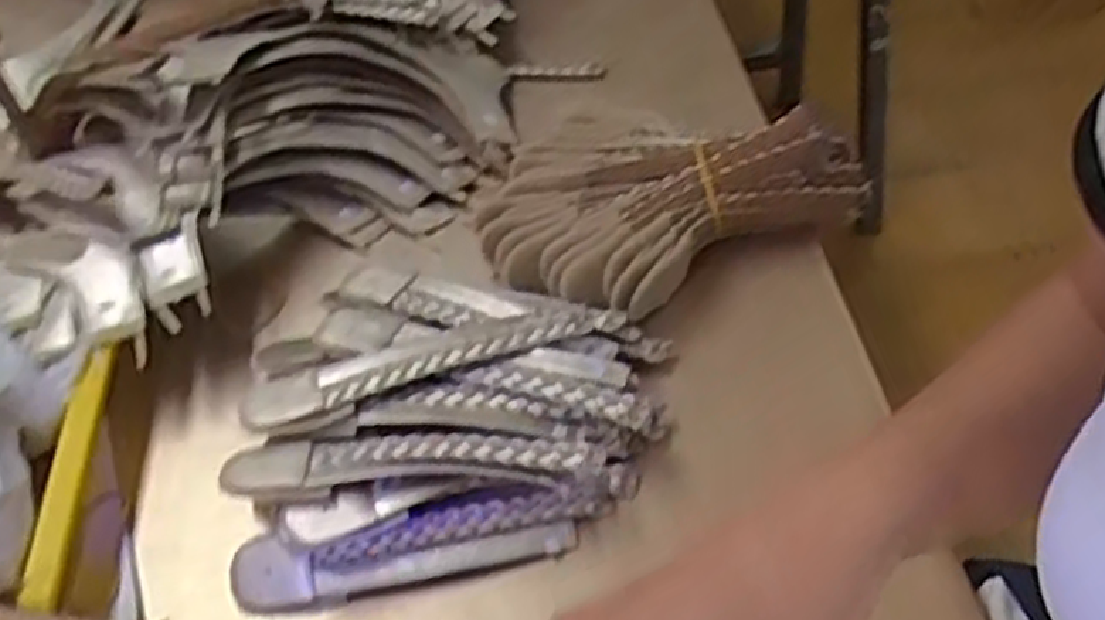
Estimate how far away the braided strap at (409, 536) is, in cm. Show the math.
Endpoints: (231, 562), (639, 487)
Physical size: about 17.3 cm
Size in the image = sqrt((639 - 231)^2 + (562 - 487)^2) = 415 px
Focal length: about 1120 px
Distance from the camera = focal length * physical size / size in the image = 1120 * 17.3 / 415 = 46.7 cm
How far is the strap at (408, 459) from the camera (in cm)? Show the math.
Endpoints: (219, 473), (604, 452)
Physical size: about 15.9 cm
Size in the image = sqrt((604 - 219)^2 + (473 - 452)^2) = 386 px
Distance from the camera = focal length * physical size / size in the image = 1120 * 15.9 / 386 = 46.1 cm
